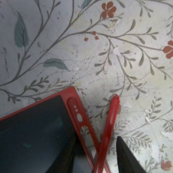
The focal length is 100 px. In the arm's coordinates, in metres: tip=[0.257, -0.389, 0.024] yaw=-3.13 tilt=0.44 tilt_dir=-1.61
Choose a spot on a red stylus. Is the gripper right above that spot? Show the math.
Red stylus: pixel (112, 113)
Where the gripper would land: (94, 137)
Gap right in the image: about 0.018 m
Gap up in the image: about 0.024 m
Image right, in the arm's axes = (cos(yaw), sin(yaw)) = (cos(-3.13), sin(-3.13)) = (-1.000, -0.012)
Image up, in the arm's axes = (-sin(yaw), cos(yaw)) = (0.012, -1.000)
Move = gap right * image right + gap up * image up = 0.018 * (-1.000, -0.012) + 0.024 * (0.012, -1.000) = (-0.018, -0.024) m
Goal = tip + move = (0.257, -0.389) + (-0.018, -0.024) = (0.239, -0.413) m
Distance to move = sqrt((-0.018)^2 + (-0.024)^2) = 0.030 m
Lined up (within 0.02 m)? 0.030 >= 0.02, so no
